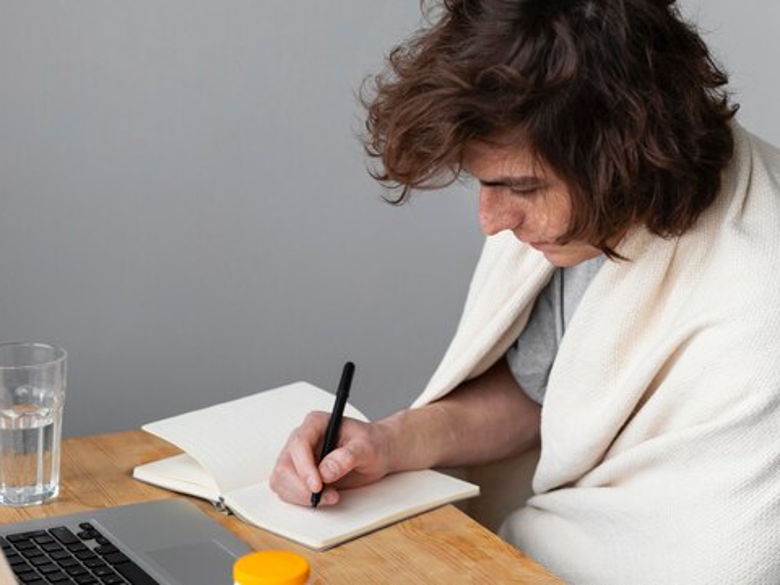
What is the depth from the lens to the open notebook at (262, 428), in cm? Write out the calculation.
Edges: (134, 468), (478, 492)
Physical span across the line of sight ≈ 35.6 cm
Span in the image = √((478 - 134)² + (492 - 468)²) = 345 px
Focal length ≈ 1430 px
Depth = focal length · physical span / span in the image = 1430 · 35.6 / 345 = 147.6 cm
